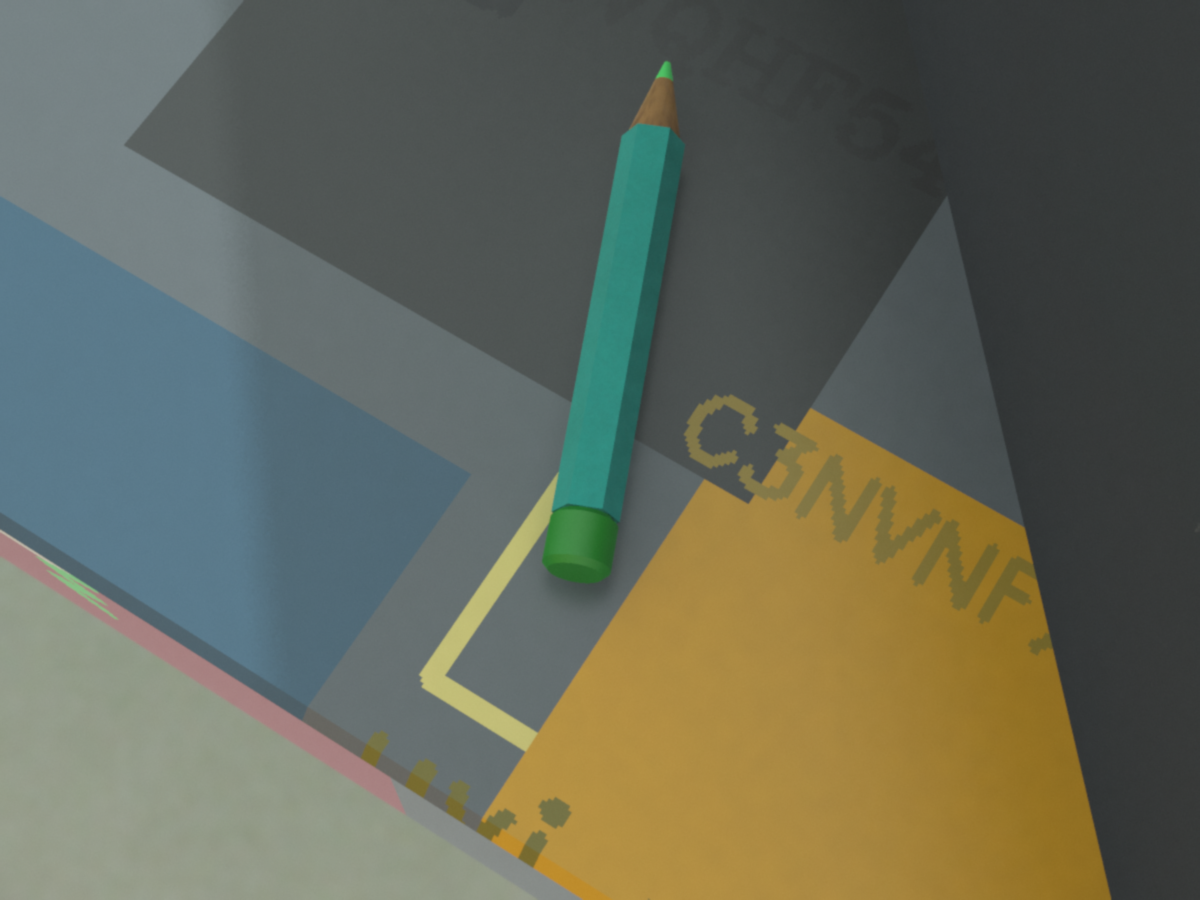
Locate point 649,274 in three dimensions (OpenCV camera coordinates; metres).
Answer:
(0.008, -0.028, 0.316)

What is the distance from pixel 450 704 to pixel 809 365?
0.258 ft

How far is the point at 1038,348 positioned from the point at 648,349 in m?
0.06

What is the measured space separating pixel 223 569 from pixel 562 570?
0.05 m

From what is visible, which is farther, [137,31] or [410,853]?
[410,853]

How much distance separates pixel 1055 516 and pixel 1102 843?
0.155 ft

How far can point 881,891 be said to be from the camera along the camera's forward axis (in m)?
0.29

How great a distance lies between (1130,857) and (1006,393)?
0.07m

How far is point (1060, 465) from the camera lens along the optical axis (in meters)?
0.28

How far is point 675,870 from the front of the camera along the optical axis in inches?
11.36

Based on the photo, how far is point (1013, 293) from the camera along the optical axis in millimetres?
298

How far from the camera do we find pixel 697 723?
0.974 ft

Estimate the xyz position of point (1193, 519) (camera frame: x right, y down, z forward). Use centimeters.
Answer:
(6.8, 0.8, 23.2)

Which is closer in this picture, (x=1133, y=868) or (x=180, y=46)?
(x=1133, y=868)

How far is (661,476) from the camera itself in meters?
0.31

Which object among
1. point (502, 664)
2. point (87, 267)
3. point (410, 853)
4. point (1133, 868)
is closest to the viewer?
point (1133, 868)

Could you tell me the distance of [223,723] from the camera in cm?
95.1

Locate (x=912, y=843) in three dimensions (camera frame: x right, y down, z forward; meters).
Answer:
(0.045, 0.057, 0.290)

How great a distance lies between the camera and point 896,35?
343mm

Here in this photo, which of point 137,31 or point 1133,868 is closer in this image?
point 1133,868

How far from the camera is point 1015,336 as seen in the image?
0.30m

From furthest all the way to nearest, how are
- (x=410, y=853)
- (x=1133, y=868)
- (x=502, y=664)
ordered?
(x=410, y=853) → (x=502, y=664) → (x=1133, y=868)

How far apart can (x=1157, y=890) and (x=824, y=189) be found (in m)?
0.13
